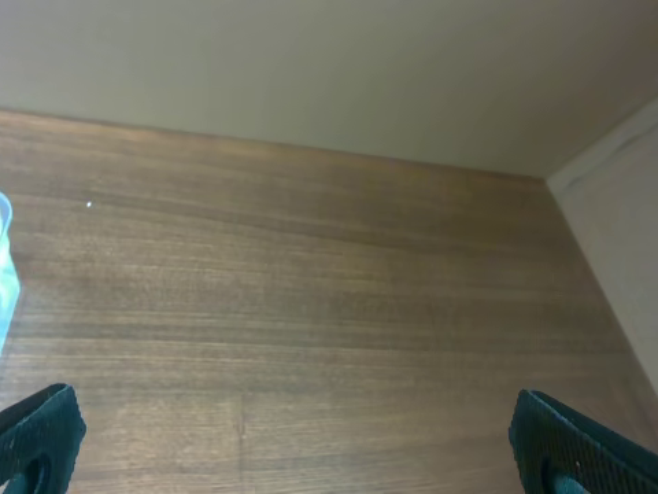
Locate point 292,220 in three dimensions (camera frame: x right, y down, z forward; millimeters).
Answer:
(-39, -28, 471)

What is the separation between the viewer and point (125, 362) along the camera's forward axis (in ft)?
1.10

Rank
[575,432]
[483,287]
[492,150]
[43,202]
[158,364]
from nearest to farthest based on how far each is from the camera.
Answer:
1. [575,432]
2. [158,364]
3. [43,202]
4. [483,287]
5. [492,150]

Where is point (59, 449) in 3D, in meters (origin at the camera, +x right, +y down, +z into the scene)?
(-0.053, 0.040, 0.083)

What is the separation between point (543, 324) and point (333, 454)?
306 millimetres

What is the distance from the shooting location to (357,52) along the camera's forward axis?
431 millimetres

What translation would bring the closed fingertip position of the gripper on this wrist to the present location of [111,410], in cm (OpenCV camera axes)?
(-15.3, 8.6, 22.1)

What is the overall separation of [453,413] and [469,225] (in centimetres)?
24.4

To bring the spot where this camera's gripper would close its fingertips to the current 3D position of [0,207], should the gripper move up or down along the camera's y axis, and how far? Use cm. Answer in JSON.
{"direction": "up", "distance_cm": 5.9}

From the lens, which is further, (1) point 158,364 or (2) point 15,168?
(2) point 15,168

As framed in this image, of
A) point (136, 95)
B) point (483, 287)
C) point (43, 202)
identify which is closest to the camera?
point (43, 202)

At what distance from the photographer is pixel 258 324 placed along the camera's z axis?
15.58 inches

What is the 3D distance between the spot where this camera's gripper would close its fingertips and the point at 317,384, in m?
0.30

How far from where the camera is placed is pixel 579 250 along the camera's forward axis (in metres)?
0.63

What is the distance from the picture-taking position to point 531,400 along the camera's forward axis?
3.60 inches

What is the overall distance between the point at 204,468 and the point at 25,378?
0.15 m

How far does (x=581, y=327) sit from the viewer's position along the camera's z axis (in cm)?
55.4

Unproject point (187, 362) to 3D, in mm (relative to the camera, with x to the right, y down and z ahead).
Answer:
(-116, 94, 354)

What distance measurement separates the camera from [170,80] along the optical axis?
1.369 ft

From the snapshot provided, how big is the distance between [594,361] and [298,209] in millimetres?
382

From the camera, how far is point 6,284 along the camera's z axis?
1.059 feet

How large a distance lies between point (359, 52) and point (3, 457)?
43.5 cm

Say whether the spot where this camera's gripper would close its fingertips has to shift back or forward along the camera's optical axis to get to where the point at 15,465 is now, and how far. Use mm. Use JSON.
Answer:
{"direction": "back", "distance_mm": 25}

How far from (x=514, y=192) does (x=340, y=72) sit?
0.34 meters

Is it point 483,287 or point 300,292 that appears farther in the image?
point 483,287

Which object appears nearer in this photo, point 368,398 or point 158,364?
point 158,364

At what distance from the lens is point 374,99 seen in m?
0.49
